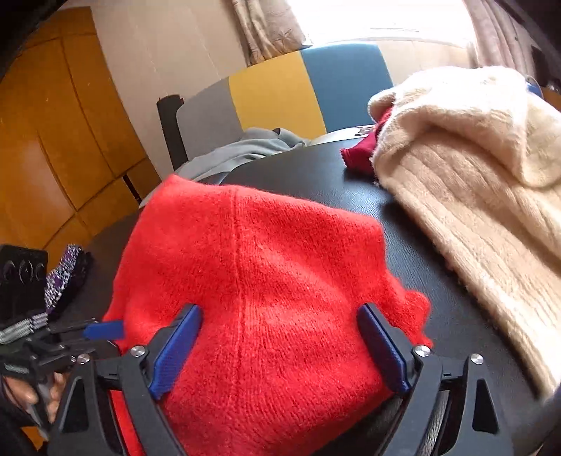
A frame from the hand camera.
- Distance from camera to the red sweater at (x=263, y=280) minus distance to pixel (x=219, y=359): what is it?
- Depth-wise, the red sweater at (x=263, y=280) exceeds pixel (x=219, y=359) by 2.4 cm.
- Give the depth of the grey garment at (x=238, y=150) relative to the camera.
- The grey garment at (x=238, y=150) has a depth from the camera of 78.1 cm.
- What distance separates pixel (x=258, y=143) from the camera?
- Along the camera's viewing axis, pixel (x=258, y=143) is 77.8 cm out.
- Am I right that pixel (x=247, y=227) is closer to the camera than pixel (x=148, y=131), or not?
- Yes.
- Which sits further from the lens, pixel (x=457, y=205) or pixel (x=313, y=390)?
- In this photo, of pixel (x=313, y=390) and pixel (x=457, y=205), the more distant one is pixel (x=457, y=205).
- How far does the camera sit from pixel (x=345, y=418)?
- Pixel (x=345, y=418) is at a depth of 7.2 cm.
